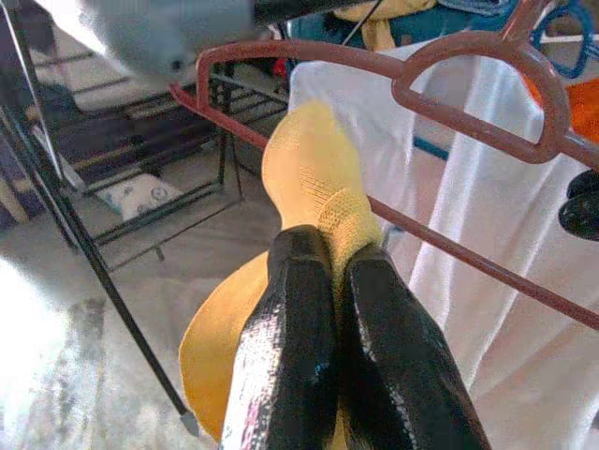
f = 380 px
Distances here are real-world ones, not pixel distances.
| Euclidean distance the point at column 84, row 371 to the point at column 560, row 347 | 38.1 inches |
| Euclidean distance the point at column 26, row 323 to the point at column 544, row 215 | 48.1 inches |
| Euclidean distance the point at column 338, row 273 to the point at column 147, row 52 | 3.2 inches |
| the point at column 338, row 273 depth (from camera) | 3.1 inches |
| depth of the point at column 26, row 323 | 40.2 inches |
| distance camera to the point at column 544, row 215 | 11.5 inches |
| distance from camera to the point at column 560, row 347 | 13.4 inches |
